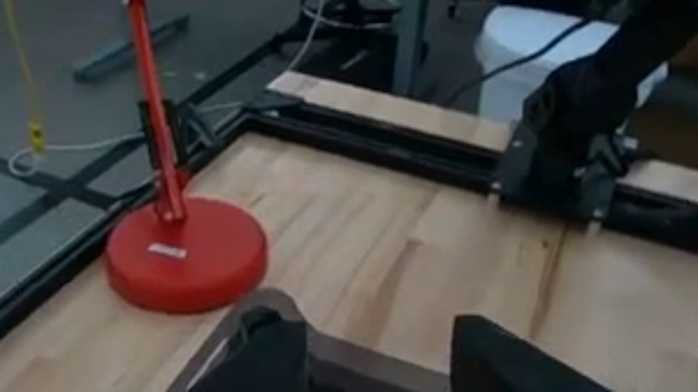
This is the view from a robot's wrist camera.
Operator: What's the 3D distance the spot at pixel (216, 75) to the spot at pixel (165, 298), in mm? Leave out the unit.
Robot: 2433
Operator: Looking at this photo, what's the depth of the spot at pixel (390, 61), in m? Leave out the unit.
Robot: 3.173
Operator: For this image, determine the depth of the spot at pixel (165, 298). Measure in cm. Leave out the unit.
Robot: 63.5
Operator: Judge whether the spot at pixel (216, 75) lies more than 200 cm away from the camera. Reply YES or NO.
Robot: YES.
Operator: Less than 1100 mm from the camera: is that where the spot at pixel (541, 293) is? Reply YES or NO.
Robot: YES.
